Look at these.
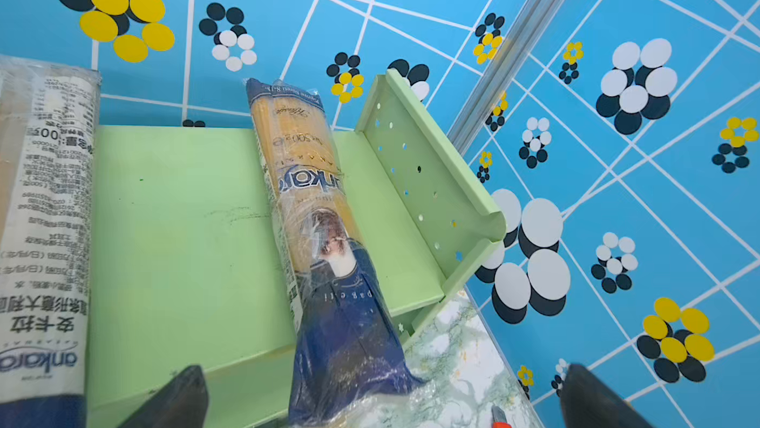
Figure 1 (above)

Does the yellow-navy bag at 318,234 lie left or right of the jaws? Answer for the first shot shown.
left
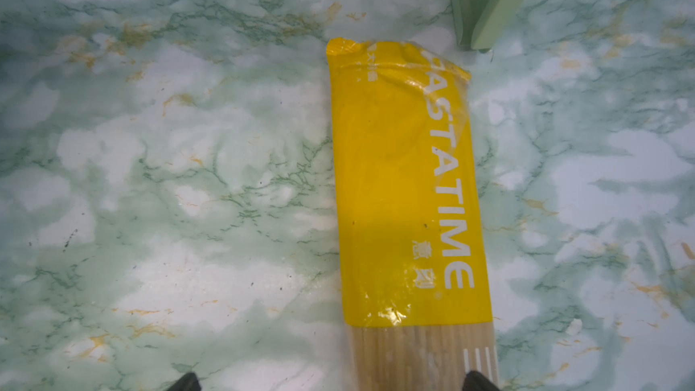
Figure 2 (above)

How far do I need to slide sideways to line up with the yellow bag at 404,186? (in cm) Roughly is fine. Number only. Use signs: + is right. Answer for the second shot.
4
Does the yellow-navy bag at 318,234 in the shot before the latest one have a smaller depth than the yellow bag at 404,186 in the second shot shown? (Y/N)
N.
